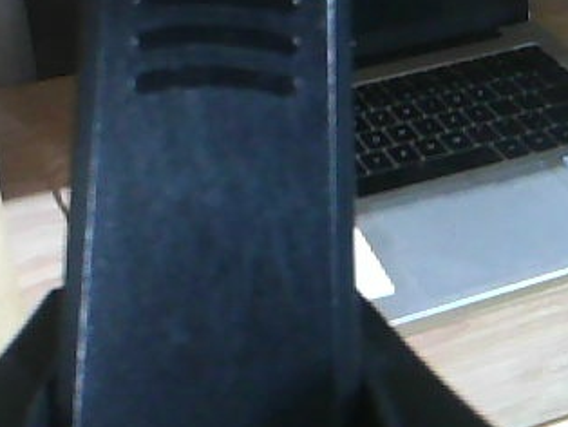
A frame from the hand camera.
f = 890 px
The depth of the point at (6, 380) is 8.7 cm.
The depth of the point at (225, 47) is 9.2 cm.
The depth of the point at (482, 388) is 55.3 cm.
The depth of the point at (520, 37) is 67.3 cm.
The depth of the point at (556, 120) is 59.7 cm.
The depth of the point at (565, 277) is 50.5 cm.
